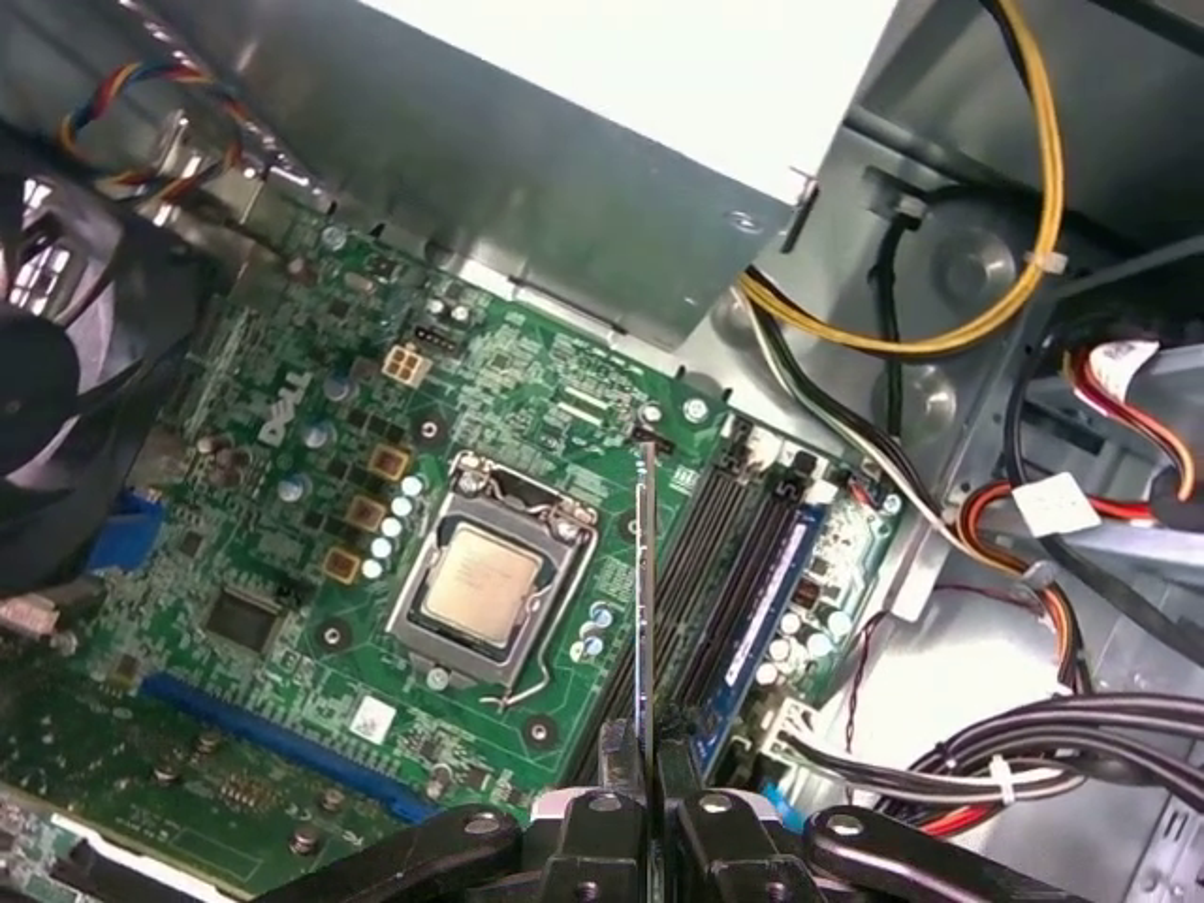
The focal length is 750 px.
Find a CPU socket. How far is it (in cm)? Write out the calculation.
Pixel: (508, 546)
Edge pixels: (453, 682), (535, 482)
Size in the image = √((535 − 453)² + (682 − 482)²) = 216 px
Physical size ≈ 7.1 cm
Depth = focal length × physical size / size in the image = 750 × 7.1 / 216 = 24.7 cm
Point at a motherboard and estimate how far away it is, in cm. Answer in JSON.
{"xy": [369, 631], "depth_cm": 24.7}
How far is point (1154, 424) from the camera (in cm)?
18.3
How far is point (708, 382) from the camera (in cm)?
25.9
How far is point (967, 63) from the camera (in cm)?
20.4
